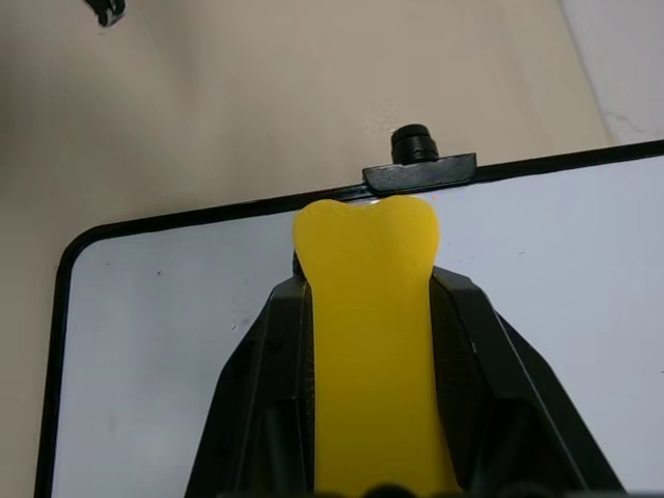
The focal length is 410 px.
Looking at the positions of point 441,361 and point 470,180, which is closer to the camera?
point 441,361

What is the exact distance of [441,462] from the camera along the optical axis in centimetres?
7.5

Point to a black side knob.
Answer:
(412, 140)

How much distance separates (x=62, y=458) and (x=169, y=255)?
5.7 cm

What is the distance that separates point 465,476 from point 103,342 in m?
0.094

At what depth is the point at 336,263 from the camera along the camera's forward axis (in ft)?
0.304

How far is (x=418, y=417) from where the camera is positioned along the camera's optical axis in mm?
79

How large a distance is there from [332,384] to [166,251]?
0.220 ft

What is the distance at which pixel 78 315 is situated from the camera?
0.112 m

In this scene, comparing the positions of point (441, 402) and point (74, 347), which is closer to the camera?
point (441, 402)

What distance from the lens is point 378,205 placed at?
97 mm

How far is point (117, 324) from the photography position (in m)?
0.112

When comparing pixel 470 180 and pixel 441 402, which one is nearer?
pixel 441 402

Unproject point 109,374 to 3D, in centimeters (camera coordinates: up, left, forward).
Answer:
(-3.3, 5.8, 10.8)

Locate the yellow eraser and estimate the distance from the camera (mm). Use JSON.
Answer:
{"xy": [365, 341], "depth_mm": 86}

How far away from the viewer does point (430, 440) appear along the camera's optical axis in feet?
0.253

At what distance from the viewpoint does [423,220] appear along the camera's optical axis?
0.316ft

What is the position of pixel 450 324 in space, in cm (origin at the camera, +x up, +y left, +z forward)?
(-1.4, -2.3, 7.5)
